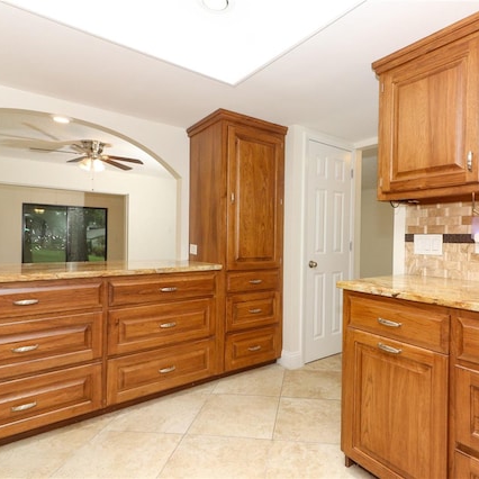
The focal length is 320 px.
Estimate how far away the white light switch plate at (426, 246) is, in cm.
190.3
